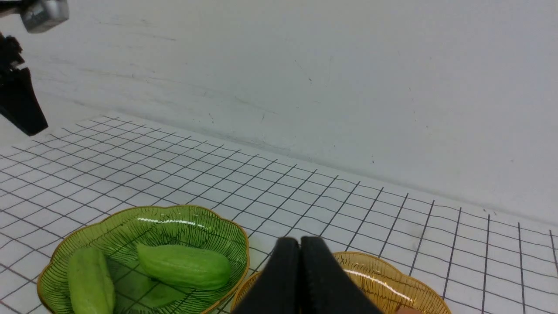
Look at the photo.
the point at x=145, y=116 camera range (m): 1.05
extra camera distance the point at x=402, y=162 compared to the point at x=409, y=248 (m): 0.17
the point at x=269, y=207 depth (m): 0.70
estimated depth of the point at x=453, y=178 (m): 0.76
the point at x=328, y=39 depth (from camera) (m): 0.75
the point at x=505, y=201 depth estimate (m): 0.73
distance the point at x=145, y=116 to the point at x=269, y=207 (m): 0.53
